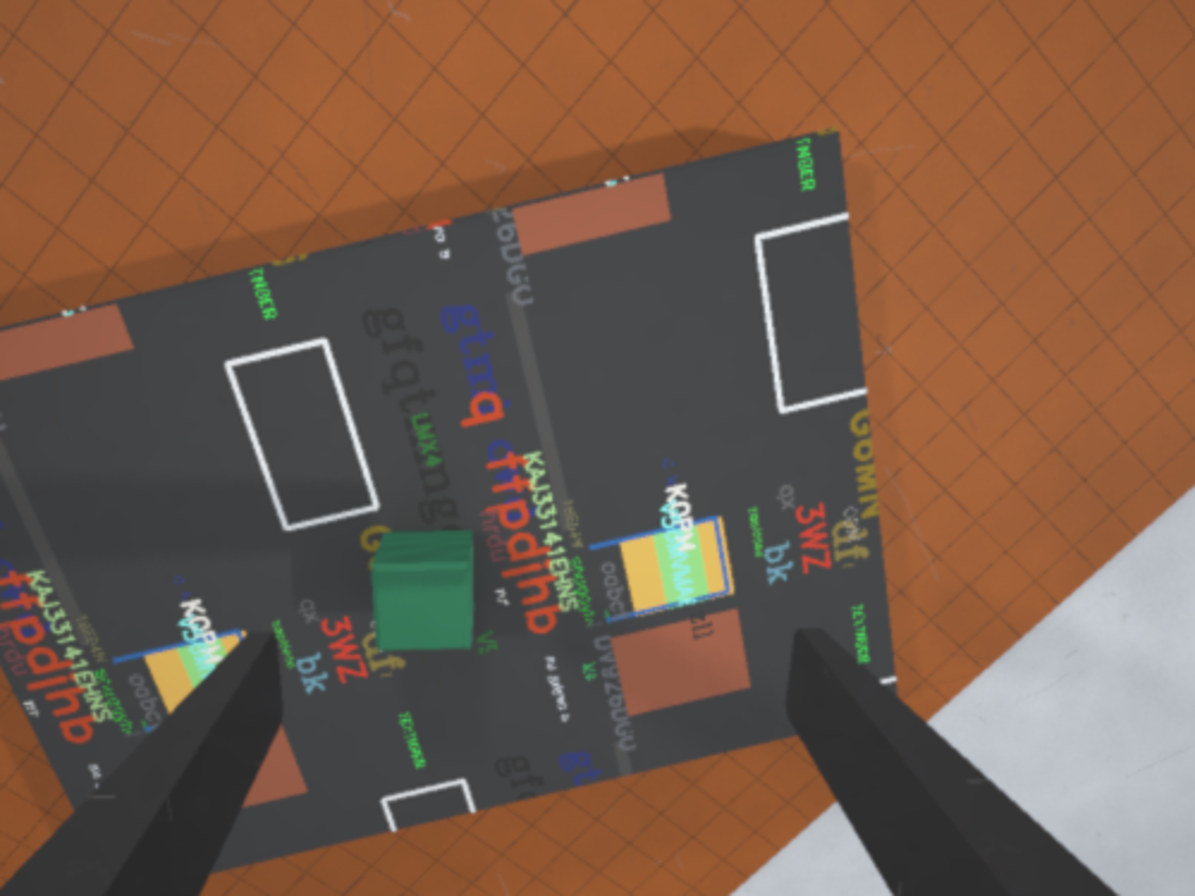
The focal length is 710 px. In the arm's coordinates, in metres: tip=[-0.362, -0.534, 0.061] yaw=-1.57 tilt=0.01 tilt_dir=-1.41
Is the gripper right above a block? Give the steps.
Block: pixel (424, 591)
Spot straight below the gripper: (524, 513)
Offset right in the picture: about -0.022 m
Offset up in the picture: about -0.010 m
Picture right, in the arm's axes = (cos(yaw), sin(yaw)) = (cos(-1.57), sin(-1.57)) = (0.001, -1.000)
Picture up, in the arm's axes = (-sin(yaw), cos(yaw)) = (1.000, 0.001)
Move = offset right * picture right + offset up * picture up = -0.022 * (0.001, -1.000) + (-0.010) * (1.000, 0.001) = (-0.010, 0.022) m
New position = tip + move = (-0.362, -0.534) + (-0.010, 0.022) = (-0.372, -0.512) m
Distance to move = sqrt((-0.010)^2 + 0.022^2) = 0.024 m
Lined up (within 0.02 m)? 0.024 >= 0.02, so no
